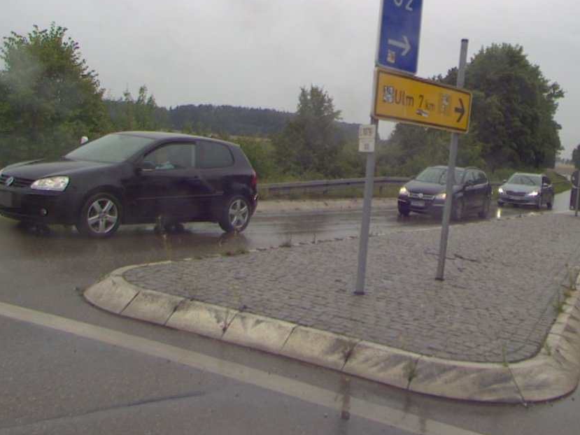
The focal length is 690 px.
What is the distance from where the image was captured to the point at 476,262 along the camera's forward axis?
9.03 m

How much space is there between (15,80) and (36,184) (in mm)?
10711

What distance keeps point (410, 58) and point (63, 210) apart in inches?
194

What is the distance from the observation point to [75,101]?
1988 cm

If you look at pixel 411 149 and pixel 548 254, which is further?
pixel 411 149

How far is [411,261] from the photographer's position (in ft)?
27.8

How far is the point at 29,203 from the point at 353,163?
1214 inches

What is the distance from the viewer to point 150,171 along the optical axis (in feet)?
32.4

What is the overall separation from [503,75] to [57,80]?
61864 millimetres

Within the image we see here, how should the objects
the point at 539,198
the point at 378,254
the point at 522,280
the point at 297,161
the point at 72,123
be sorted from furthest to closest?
the point at 297,161, the point at 539,198, the point at 72,123, the point at 378,254, the point at 522,280

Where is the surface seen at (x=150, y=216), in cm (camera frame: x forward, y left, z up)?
(995, 193, 3)

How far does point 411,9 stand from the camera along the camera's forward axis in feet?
20.9

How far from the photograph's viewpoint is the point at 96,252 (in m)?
8.47

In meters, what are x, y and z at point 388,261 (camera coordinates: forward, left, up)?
(8.25, -1.19, -0.51)

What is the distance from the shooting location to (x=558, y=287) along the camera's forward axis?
7762mm

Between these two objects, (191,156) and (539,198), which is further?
(539,198)

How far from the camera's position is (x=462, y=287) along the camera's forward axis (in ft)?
23.8

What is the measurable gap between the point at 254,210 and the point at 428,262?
391cm

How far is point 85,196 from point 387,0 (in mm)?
4856

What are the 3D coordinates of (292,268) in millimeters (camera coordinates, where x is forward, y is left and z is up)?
(7387, -46, -507)

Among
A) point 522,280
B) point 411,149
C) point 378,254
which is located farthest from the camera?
point 411,149

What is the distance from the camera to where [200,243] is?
9833mm
